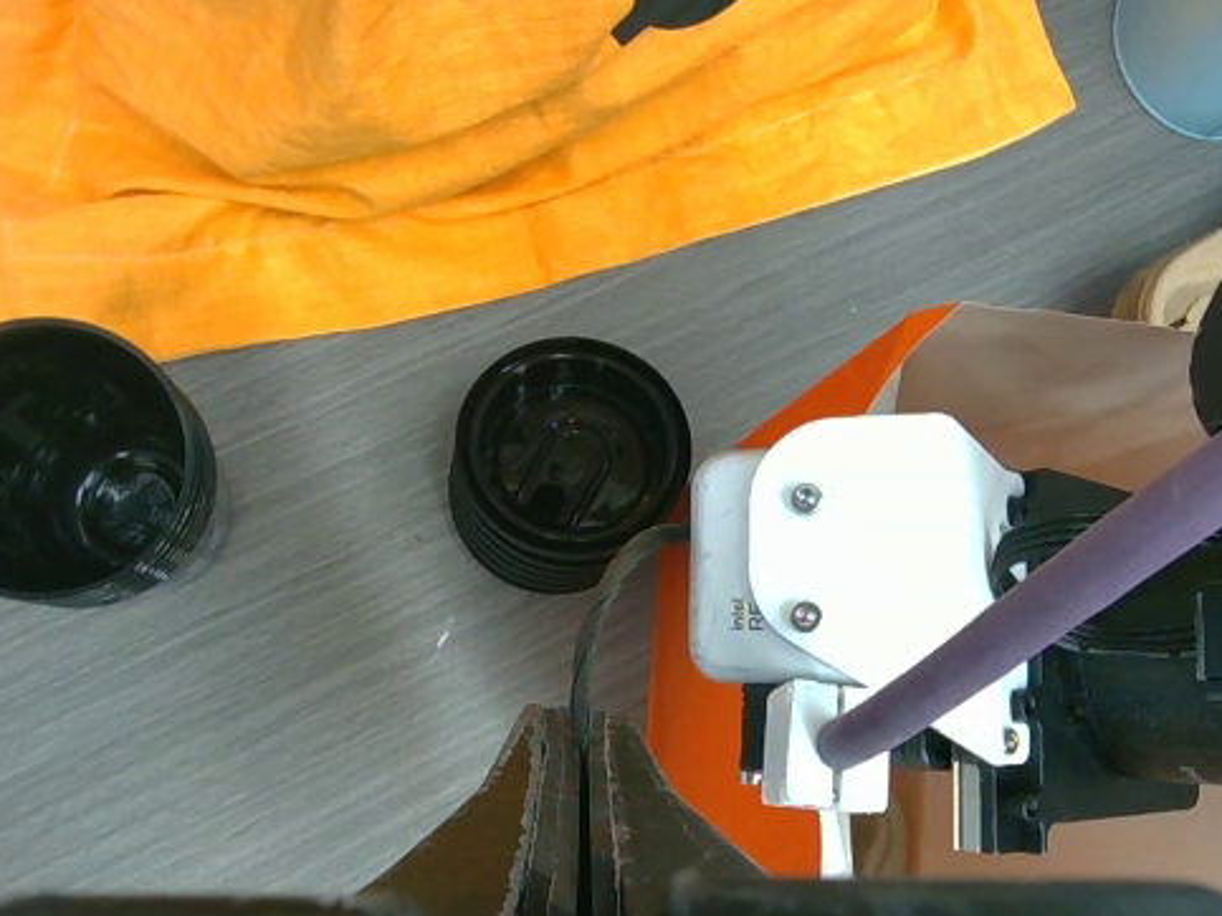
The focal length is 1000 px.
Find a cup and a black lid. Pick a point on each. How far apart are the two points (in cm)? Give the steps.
Cup: pixel (51, 461), depth ≈ 36.6 cm
Black lid: pixel (575, 431), depth ≈ 39.6 cm
Offset in the image plane ≈ 19.4 cm
Depth offset = 39.6 - 36.6 = 3.0 cm
Total distance = √(offset in the image plane² + depth offset²) = √(19.4² + 3.0²) = 19.6 cm
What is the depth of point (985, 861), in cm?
40.5
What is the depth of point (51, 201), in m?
0.414
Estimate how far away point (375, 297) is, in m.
0.443
